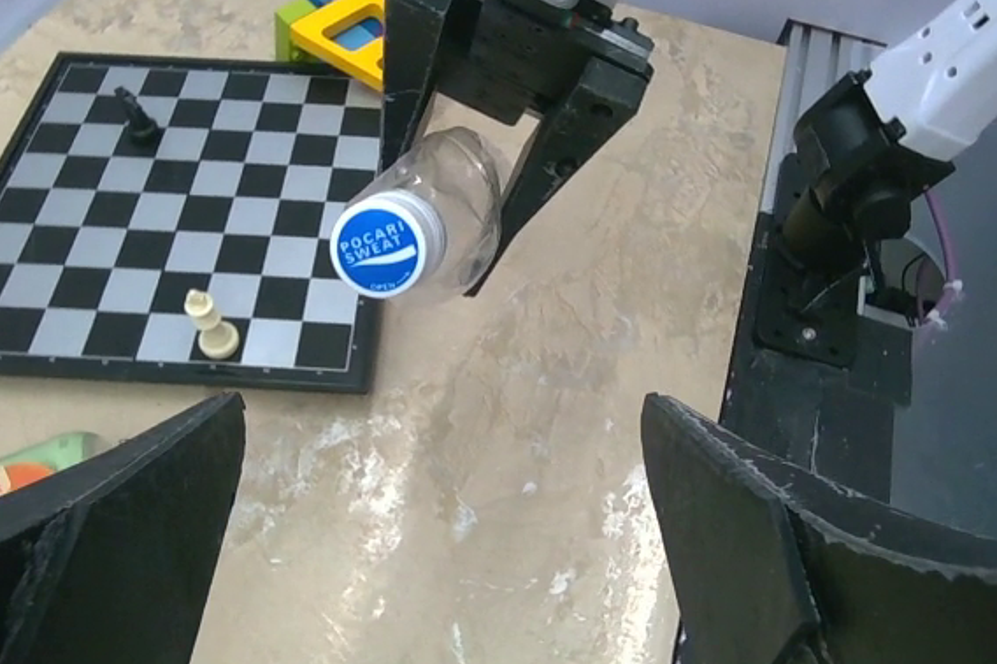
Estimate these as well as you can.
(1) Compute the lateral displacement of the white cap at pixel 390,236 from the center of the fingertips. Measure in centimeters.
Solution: left 1.7 cm
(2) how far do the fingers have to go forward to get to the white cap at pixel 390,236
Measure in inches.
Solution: 2.7 in
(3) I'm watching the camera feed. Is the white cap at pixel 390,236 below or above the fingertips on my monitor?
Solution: above
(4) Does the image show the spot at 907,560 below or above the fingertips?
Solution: below
